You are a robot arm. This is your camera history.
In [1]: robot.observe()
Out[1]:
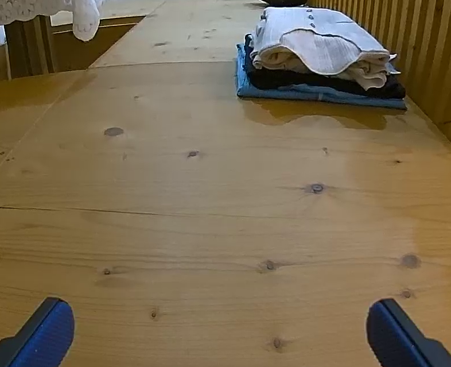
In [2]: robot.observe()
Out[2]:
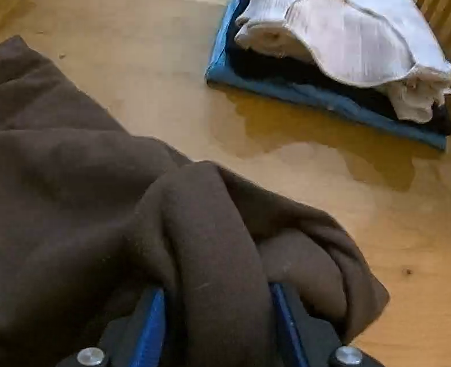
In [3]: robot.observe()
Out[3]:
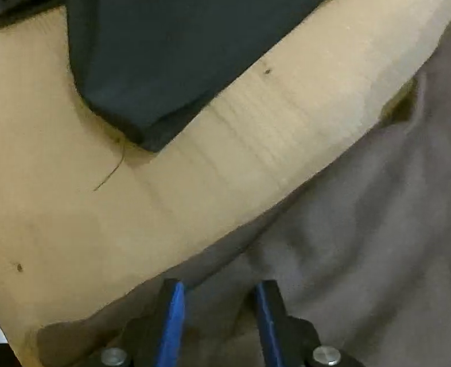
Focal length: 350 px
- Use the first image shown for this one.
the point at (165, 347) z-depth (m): 0.230
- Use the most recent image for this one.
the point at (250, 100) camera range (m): 0.153
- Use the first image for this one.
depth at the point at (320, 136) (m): 0.473
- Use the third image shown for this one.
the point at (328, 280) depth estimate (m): 0.123
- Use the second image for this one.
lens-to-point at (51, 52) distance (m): 0.386
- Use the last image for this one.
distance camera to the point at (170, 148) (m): 0.159
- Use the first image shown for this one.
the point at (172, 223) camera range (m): 0.334
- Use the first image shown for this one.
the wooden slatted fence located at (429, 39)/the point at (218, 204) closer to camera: point at (218, 204)
